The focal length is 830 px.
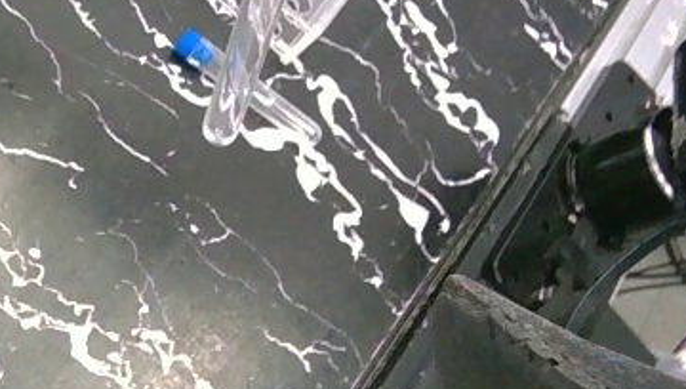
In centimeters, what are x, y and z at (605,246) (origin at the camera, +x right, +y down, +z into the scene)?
(14.3, 2.9, 49.1)

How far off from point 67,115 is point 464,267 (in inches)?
8.52

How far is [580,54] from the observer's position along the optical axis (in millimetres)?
553

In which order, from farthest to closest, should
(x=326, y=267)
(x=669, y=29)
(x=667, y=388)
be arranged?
(x=669, y=29) > (x=326, y=267) > (x=667, y=388)

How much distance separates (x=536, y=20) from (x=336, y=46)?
15.8cm

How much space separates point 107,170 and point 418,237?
0.165 m

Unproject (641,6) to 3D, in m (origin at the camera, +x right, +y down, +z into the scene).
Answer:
(0.199, -0.128, 0.604)

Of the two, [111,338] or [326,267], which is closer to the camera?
[111,338]

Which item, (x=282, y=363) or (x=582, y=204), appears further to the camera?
(x=582, y=204)

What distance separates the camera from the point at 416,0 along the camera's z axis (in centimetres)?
48.9

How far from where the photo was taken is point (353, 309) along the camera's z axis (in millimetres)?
398

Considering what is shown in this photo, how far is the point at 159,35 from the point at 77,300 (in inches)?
5.37

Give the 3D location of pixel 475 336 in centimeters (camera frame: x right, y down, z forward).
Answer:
(2.0, 2.2, 13.4)

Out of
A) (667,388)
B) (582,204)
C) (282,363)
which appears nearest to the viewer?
(667,388)

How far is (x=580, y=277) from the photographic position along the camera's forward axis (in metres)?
0.472

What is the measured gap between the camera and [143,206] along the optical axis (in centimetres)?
35.6

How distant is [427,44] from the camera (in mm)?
482

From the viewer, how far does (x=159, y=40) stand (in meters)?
0.386

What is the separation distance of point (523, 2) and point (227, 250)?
0.900 ft

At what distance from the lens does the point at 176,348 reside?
34.3cm

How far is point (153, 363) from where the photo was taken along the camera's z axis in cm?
33.6

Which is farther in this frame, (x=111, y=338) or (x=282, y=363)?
(x=282, y=363)
